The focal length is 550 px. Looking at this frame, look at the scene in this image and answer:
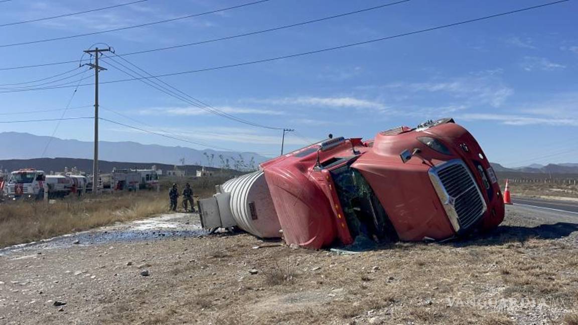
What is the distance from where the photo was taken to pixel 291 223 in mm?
11500

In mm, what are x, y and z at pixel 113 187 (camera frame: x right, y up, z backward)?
(-18114, -2565, -56406)

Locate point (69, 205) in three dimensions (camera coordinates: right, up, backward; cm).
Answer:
(-1147, -227, -2861)

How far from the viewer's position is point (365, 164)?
10070 millimetres

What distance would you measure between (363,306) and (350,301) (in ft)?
1.21

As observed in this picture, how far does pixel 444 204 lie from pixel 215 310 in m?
4.23

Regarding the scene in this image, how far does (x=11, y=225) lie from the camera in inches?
797

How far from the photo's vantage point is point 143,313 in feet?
24.6

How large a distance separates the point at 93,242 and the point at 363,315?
13360mm

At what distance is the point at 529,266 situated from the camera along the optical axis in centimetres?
662

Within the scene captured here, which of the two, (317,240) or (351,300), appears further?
(317,240)

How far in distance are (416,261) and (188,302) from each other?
3.33 metres

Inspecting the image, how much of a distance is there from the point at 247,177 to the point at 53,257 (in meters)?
5.71

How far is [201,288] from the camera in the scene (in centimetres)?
880

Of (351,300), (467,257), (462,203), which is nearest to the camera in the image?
(351,300)

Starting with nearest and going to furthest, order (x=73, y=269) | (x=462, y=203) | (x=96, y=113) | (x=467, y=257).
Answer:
(x=467, y=257) < (x=462, y=203) < (x=73, y=269) < (x=96, y=113)

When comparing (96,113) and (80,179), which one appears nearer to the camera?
(96,113)

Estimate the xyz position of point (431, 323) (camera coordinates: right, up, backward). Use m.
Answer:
(1.30, -1.47, -4.99)

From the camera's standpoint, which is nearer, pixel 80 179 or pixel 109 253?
pixel 109 253

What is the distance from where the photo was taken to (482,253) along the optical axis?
7926 millimetres

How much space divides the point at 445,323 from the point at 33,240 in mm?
16884

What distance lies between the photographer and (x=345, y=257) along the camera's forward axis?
934 cm

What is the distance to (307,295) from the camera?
706 centimetres
